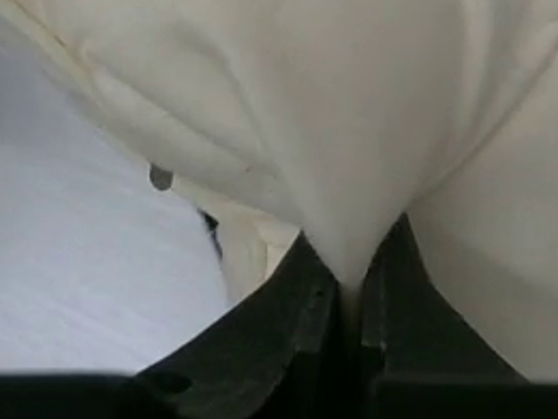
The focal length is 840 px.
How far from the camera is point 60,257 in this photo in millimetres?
314

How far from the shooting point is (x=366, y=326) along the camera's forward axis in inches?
3.72

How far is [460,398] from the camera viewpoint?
0.03 meters

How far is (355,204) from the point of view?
135 millimetres

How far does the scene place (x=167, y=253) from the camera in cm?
30.7

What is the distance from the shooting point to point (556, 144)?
0.20 m

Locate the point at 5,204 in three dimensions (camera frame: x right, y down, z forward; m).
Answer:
(-0.096, -0.003, 0.315)

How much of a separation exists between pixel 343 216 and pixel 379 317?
0.04 meters

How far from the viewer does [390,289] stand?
0.345ft

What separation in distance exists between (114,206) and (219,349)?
0.741 ft

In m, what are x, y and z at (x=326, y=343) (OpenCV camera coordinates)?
(0.005, 0.014, 0.092)

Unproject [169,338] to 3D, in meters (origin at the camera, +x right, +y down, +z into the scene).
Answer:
(-0.037, 0.045, 0.311)

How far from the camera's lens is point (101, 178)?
0.31 metres

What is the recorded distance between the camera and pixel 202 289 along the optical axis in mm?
307
